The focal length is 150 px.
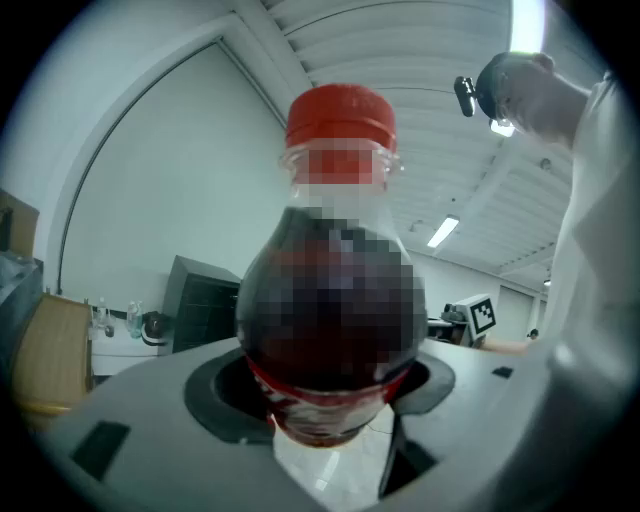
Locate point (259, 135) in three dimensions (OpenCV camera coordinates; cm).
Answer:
(-60.4, -117.2, 117.8)

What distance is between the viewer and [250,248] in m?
1.52

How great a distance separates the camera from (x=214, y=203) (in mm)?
1063

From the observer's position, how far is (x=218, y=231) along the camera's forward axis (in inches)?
45.83

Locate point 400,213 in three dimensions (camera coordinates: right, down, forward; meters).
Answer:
(1.636, -0.880, 2.867)

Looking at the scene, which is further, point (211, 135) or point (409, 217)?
point (409, 217)

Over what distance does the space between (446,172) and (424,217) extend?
1.24 m

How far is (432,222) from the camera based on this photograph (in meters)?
2.62

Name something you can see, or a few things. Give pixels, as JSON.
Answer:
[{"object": "bottle", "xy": [334, 300]}]

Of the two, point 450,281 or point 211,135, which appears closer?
point 211,135

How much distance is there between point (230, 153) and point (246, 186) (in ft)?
1.09

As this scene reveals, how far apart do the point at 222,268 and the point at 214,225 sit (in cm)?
40.1

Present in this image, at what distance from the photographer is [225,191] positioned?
111.3 cm

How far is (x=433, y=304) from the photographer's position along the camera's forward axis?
3.31 meters

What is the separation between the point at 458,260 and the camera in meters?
3.32

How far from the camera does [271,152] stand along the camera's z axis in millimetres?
1371

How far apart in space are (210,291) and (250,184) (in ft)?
3.49

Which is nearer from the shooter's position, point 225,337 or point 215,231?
point 225,337
